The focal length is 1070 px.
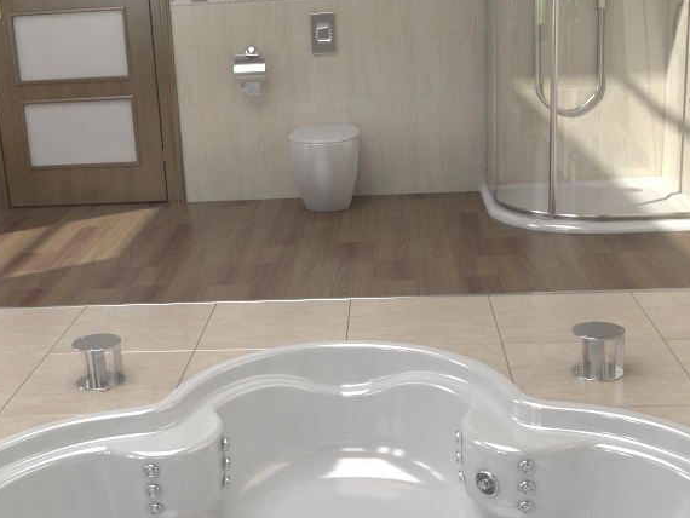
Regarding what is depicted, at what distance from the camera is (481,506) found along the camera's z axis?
9.78 ft

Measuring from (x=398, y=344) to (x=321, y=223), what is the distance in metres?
1.72

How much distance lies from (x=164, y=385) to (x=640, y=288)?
1.78 metres

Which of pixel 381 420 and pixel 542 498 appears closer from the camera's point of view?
pixel 542 498

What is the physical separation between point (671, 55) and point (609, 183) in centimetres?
57

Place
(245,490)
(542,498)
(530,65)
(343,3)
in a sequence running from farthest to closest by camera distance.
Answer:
(343,3) → (530,65) → (245,490) → (542,498)

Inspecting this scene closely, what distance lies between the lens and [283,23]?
536 cm

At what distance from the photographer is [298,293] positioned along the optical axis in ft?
13.3

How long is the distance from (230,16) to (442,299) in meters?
2.19

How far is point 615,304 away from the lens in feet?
12.4

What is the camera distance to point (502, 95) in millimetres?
4864

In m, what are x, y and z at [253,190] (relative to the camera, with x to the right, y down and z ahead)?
(-0.48, -0.36, 5.61)

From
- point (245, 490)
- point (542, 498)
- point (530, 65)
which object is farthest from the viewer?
point (530, 65)

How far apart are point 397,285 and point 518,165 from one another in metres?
1.06

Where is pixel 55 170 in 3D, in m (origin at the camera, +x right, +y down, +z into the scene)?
(-1.54, -0.47, 5.63)

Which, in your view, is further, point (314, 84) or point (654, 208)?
point (314, 84)

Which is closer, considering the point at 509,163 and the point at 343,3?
the point at 509,163

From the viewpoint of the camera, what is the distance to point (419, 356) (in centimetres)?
339

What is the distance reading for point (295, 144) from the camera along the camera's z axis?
5.08 m

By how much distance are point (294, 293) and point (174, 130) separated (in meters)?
1.80

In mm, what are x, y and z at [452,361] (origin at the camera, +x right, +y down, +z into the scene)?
(326, 314, 3311)

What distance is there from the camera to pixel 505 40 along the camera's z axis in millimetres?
4777

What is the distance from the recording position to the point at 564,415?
116 inches
